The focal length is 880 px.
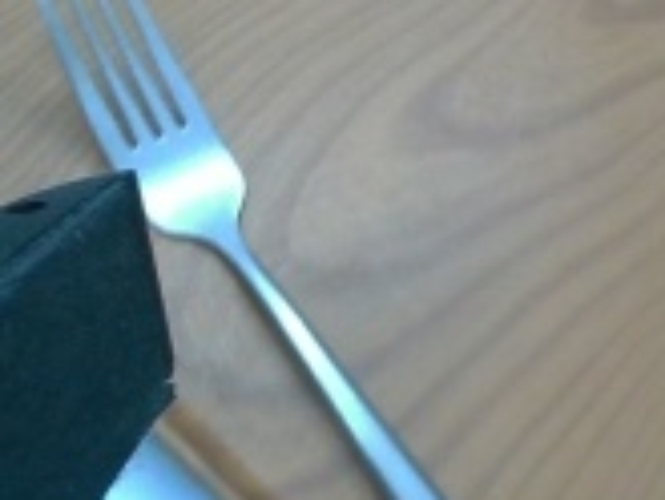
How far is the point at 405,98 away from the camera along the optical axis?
0.736 feet

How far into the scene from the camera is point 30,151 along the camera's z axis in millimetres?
207

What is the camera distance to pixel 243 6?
231mm

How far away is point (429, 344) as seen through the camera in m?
0.195

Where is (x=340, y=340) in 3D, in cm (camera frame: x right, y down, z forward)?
(0.2, 2.0, 19.4)

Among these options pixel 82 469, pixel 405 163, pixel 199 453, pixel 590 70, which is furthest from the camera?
pixel 590 70

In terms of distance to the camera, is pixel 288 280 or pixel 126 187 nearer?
pixel 126 187

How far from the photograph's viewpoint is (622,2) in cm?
24.9

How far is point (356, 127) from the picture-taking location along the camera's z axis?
0.219 metres

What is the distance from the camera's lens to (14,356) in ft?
0.245

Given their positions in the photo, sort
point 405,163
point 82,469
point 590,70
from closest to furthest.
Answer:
point 82,469
point 405,163
point 590,70

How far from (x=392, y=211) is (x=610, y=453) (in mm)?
76

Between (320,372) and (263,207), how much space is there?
41 mm

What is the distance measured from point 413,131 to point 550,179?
3.7cm

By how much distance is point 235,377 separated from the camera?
0.188 metres

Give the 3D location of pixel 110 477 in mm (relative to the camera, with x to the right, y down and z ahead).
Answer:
(-20, 21, 87)

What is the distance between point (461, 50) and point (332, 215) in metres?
0.062

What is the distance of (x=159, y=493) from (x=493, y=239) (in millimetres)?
92

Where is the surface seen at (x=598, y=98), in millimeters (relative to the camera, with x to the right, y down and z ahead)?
(72, -42, 232)

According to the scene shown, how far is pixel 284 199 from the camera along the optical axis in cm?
20.8

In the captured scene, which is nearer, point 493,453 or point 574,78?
point 493,453

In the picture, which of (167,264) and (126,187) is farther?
(167,264)

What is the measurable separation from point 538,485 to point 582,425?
18 millimetres
